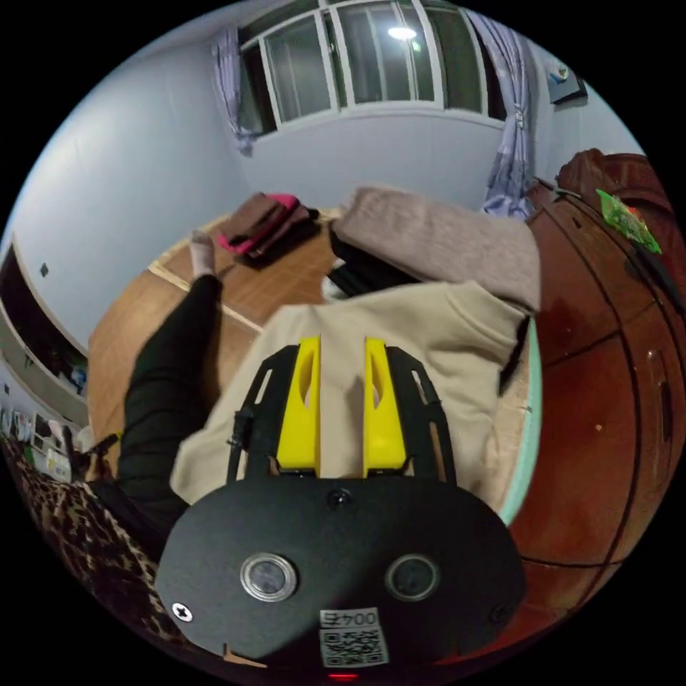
Q1. Point 352,237 — depth (centimeters)?
A1. 29.8cm

Q2. Point 464,213 — depth (centimeters)?
A2. 25.1cm

Q3. Point 246,246 — depth (centimeters)?
A3. 66.6cm

Q4. Point 222,353 — depth (centimeters)?
A4. 55.1cm

Q5. Point 414,196 — depth (centimeters)?
A5. 27.2cm

Q6. Point 361,240 — depth (centimeters)?
A6. 29.2cm

Q7. How long would a straight line from point 361,240 to point 352,237 be (centimeters)?
A7. 1.7cm

Q8. So how far away from us is point 192,328 in this picture (centimeters)?
A8. 45.5cm

